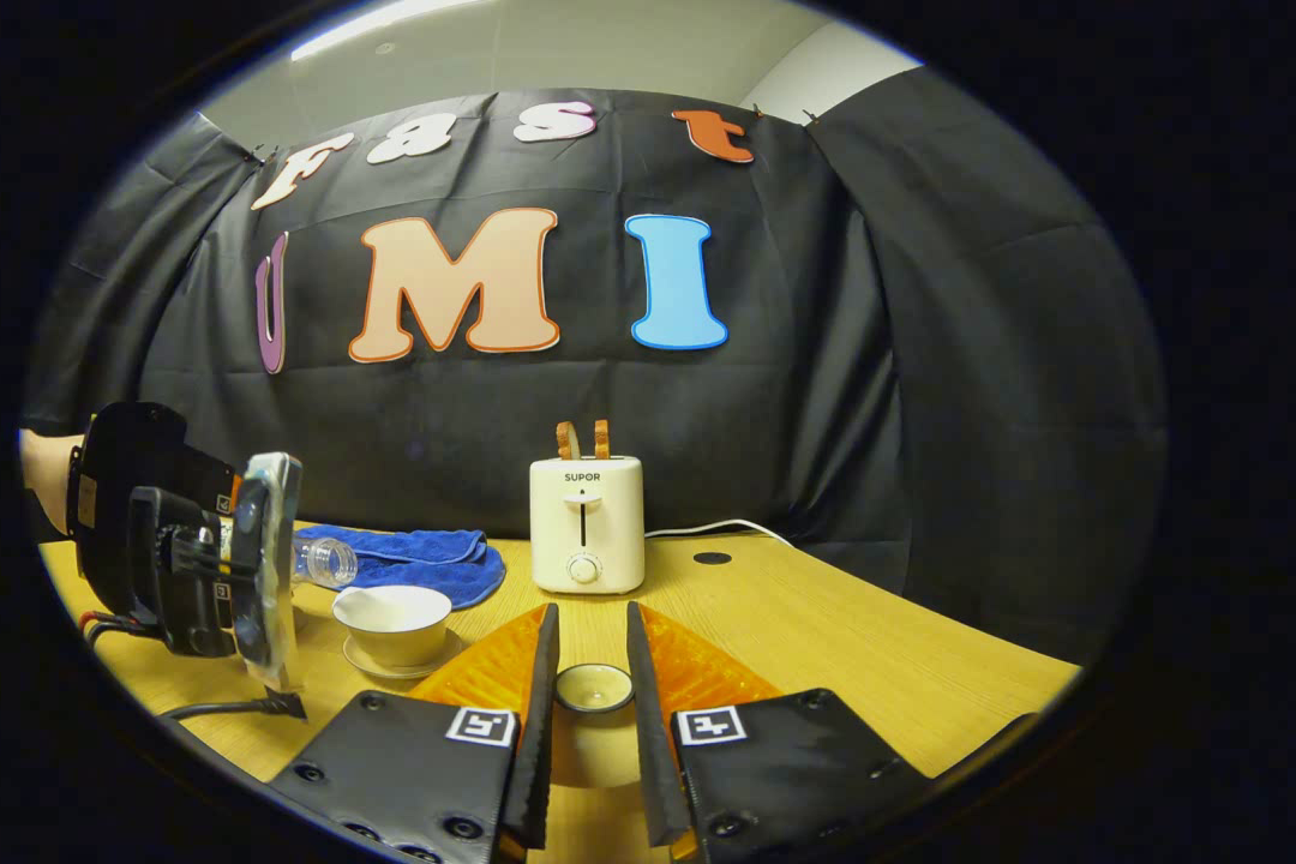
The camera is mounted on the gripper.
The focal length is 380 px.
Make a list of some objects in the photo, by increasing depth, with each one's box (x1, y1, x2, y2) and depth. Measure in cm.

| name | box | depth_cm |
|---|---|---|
| white bowl | [556, 664, 634, 714] | 10.1 |
| white toaster | [529, 456, 644, 594] | 40.5 |
| blue towel | [296, 526, 505, 610] | 46.3 |
| orange letter | [349, 208, 559, 362] | 60.1 |
| blue letter | [625, 215, 728, 350] | 62.3 |
| black curtain | [116, 90, 907, 590] | 62.4 |

